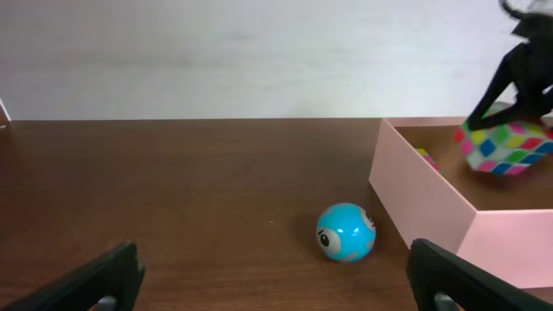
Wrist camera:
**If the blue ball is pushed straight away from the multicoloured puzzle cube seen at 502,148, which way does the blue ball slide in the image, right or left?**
left

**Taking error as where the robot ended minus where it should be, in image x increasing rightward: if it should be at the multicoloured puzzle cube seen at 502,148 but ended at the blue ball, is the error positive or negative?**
negative

